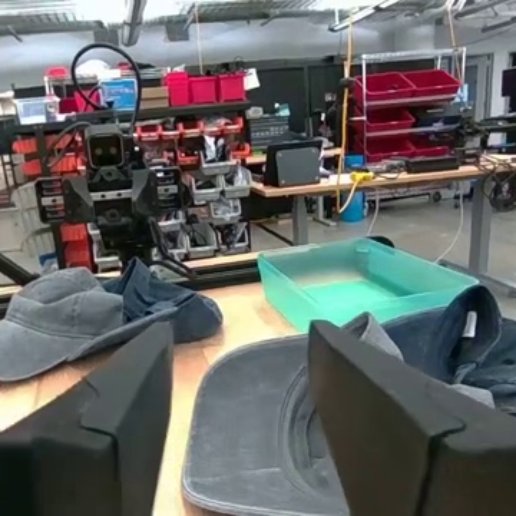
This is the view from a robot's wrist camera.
Input: wrist cam: the stitched brim at (258, 466) above or below the jaws' center line, how far
(in m) No need to be exact. Answer in JSON. Use signs: + is up.
Output: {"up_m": -0.22}
Input: left or right for the stitched brim at (258, 466)
Answer in JSON.
Output: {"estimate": "right"}
Input: How far forward must the end effector still travel before its fingertips draw even with the stitched brim at (258, 466)? (in m) No need to be exact. Answer in JSON.
Output: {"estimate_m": 0.18}
